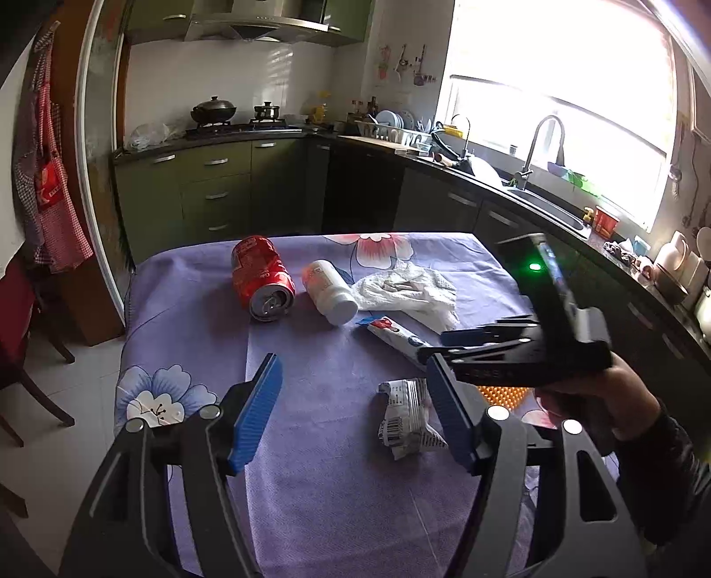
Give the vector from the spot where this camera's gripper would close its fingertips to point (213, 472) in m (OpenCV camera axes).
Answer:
(-0.035, 0.011, -0.079)

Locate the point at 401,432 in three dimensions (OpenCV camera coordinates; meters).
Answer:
(0.041, 0.117, 0.204)

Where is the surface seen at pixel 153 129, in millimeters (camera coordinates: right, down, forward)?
(-1279, -1041, 1171)

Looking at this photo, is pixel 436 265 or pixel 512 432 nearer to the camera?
pixel 512 432

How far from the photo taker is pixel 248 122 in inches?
65.78

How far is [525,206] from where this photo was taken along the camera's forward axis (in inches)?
30.32

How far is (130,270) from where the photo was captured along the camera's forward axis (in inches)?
51.73

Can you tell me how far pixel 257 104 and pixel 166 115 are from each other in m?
0.710

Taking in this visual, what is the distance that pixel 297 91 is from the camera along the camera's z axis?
1782mm

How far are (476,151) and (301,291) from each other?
57.53 inches

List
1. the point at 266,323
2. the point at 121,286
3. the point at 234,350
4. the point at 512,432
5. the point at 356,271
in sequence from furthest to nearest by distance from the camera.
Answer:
the point at 121,286
the point at 356,271
the point at 266,323
the point at 234,350
the point at 512,432

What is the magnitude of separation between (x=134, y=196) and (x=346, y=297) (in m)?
1.591

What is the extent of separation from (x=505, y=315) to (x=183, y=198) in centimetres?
169.1

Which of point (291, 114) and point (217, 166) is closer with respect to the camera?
point (217, 166)

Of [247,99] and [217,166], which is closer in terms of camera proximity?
[217,166]

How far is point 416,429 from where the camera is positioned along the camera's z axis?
0.202 m

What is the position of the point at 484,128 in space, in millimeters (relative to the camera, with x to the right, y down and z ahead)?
(795, -983, 1297)

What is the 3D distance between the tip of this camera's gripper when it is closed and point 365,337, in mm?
192

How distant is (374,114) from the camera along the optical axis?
1666mm

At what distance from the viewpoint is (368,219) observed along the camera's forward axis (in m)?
1.418

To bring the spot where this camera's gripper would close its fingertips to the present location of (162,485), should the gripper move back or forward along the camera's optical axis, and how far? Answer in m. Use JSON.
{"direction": "back", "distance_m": 0.079}

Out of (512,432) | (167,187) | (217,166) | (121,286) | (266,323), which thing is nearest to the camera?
(512,432)

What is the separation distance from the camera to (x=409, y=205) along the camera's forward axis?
116.8 centimetres

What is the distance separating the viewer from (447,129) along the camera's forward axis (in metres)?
1.376

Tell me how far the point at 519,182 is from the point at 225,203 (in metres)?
1.676

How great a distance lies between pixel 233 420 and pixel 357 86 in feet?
7.608

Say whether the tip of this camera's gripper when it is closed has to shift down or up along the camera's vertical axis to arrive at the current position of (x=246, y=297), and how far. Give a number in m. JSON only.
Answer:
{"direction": "up", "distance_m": 0.028}
